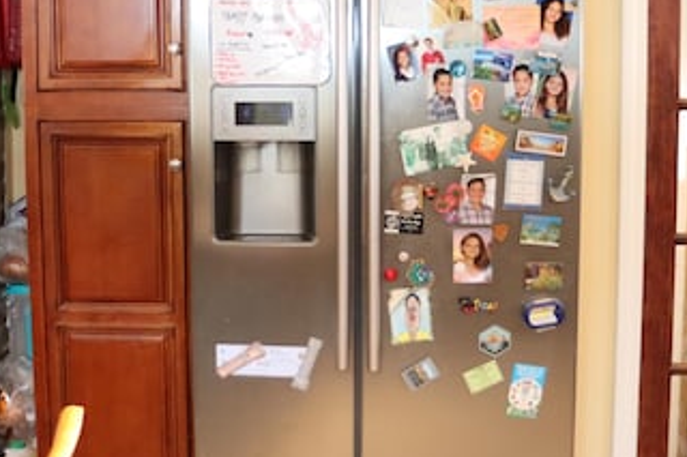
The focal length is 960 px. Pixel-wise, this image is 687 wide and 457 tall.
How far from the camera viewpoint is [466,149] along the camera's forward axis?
2.31 metres

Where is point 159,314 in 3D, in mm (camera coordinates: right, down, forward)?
(-499, 231, 2627)

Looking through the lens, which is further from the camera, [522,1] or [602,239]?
[602,239]

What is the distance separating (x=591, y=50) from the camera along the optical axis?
2579 millimetres

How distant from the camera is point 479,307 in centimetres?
238

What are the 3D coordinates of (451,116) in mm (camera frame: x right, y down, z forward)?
(259, -268, 2290)

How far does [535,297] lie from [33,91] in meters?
1.42

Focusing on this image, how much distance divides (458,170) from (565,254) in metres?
0.34

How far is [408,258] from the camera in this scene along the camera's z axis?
235cm

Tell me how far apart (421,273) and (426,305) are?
0.26 ft

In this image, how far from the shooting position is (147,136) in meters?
2.56

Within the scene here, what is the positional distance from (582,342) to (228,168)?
1.10 meters

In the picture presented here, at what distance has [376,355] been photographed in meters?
2.38

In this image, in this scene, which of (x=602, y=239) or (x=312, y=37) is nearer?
(x=312, y=37)

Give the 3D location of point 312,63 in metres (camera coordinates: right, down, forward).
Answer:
(-0.07, -0.40, 2.27)

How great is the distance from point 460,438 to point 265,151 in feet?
2.83

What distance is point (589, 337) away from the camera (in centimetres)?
271

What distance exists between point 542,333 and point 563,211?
304mm

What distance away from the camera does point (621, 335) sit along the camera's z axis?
2679mm

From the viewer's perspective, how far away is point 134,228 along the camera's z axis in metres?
2.60
